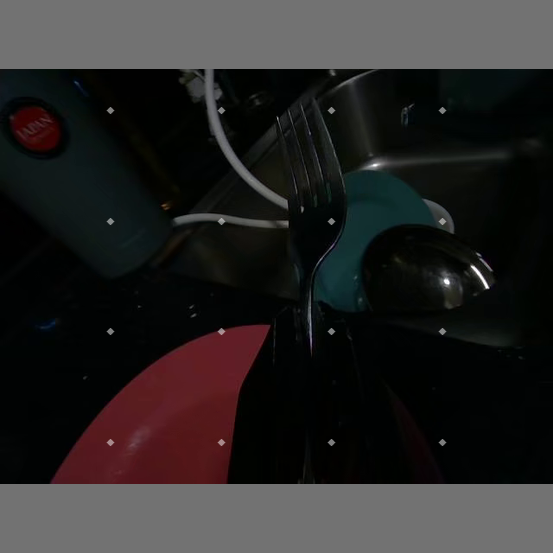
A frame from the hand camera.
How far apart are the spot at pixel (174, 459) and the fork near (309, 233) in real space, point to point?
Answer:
17cm
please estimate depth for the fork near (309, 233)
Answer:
12cm
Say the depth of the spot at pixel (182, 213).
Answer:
49cm
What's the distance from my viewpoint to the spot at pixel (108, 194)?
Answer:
36cm
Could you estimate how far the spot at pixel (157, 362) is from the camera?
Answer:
24cm
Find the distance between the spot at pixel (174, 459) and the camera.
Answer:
20cm
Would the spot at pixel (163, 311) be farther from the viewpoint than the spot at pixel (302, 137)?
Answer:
yes
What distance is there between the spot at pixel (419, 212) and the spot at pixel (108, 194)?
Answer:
34cm
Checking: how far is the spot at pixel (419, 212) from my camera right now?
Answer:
39cm
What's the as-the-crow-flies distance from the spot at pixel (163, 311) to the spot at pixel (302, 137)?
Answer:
24cm
